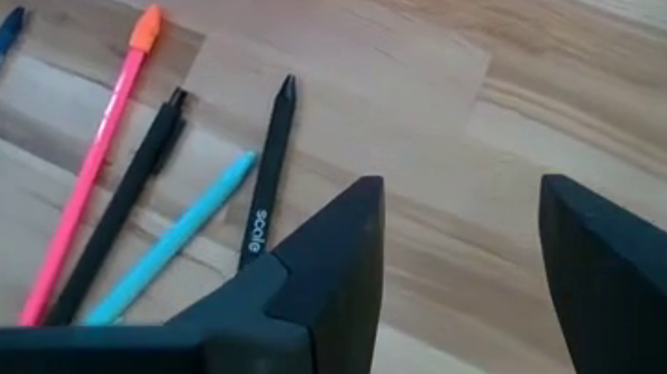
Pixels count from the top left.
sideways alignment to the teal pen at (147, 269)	left 13.2 cm
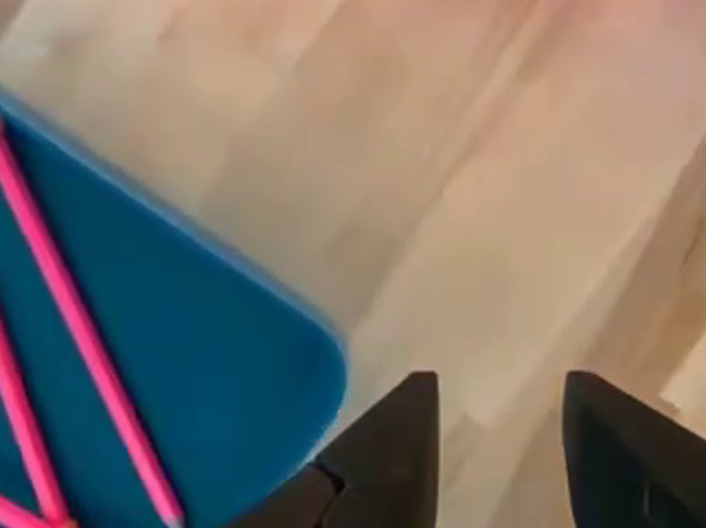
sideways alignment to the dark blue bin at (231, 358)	left 8.9 cm
